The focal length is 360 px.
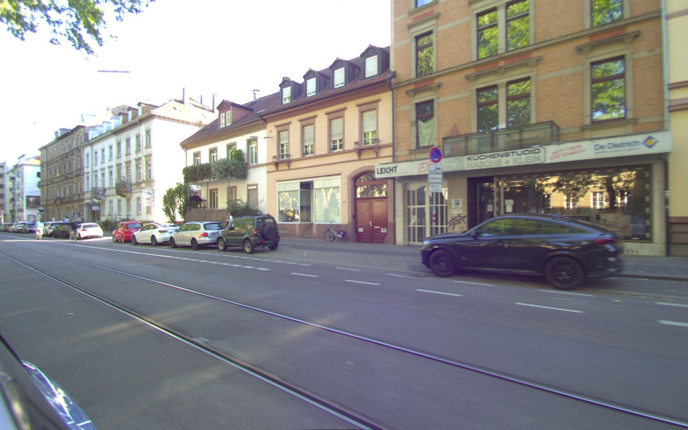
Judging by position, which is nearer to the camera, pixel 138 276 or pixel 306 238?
pixel 138 276

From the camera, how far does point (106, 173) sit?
4646 centimetres

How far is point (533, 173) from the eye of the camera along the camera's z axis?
47.0ft

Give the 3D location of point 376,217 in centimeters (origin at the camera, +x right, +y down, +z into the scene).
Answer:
(206, 21, 1947)

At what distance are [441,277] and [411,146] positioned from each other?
9305mm

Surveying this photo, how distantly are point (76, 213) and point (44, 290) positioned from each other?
57247 mm

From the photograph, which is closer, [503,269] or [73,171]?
[503,269]

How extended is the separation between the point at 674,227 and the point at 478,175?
260 inches

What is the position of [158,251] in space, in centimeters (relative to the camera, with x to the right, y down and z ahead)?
(-1012, 203, 2003)

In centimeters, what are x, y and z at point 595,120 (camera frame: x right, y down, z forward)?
(948, -334, 1322)

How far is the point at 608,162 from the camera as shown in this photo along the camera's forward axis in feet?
41.8

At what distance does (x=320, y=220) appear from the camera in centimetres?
2184

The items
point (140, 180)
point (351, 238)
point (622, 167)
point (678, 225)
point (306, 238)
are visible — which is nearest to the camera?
point (678, 225)

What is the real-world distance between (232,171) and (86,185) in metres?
38.9

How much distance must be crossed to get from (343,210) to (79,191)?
5073cm

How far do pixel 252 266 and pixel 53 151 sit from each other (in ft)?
237

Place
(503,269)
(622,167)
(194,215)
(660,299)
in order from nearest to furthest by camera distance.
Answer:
1. (660,299)
2. (503,269)
3. (622,167)
4. (194,215)

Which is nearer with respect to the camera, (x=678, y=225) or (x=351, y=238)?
(x=678, y=225)

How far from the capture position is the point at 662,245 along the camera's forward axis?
11823 millimetres

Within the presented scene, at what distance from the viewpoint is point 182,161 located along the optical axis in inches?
1542

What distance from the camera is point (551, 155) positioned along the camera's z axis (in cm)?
1234

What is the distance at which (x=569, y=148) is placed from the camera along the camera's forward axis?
1200 cm

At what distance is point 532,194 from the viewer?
1933 cm
